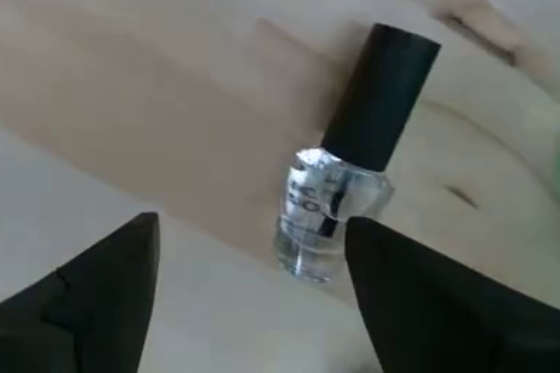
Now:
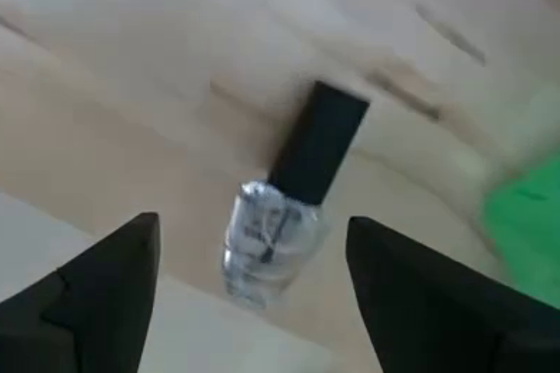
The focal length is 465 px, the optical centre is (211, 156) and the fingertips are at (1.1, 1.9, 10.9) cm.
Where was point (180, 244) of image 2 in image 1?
[229, 208]
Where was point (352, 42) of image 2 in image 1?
out of view
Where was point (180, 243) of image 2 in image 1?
[229, 207]
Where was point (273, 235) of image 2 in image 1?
[332, 204]
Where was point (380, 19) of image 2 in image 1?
out of view
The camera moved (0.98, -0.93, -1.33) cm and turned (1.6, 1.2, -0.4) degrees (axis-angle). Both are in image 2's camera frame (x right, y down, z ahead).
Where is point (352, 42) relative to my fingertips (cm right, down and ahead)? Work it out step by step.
Match in image 1: out of view, so can't triangulate
Depth by eye ~ 12.2 cm
Right of the camera = (x - centre x) * depth / focal length = (352 - 211) * 12.2 / 465 = 3.7 cm
Down from the camera = (y - centre y) * depth / focal length = (42 - 156) * 12.2 / 465 = -3.0 cm
Offset = (right, down, depth) - fingertips = (3.7, -3.0, 12.2) - (1.1, 1.9, 10.9) = (2.6, -4.9, 1.3) cm
Between the fingers? no
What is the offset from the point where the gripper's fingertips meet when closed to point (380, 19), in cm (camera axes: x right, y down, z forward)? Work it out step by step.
Match in image 1: out of view, so can't triangulate
Depth by eye ~ 12.2 cm
Right of the camera = (x - centre x) * depth / focal length = (380 - 211) * 12.2 / 465 = 4.4 cm
Down from the camera = (y - centre y) * depth / focal length = (19 - 156) * 12.2 / 465 = -3.6 cm
Offset = (right, down, depth) - fingertips = (4.4, -3.6, 12.2) - (1.1, 1.9, 10.9) = (3.3, -5.5, 1.3) cm
Between the fingers? no
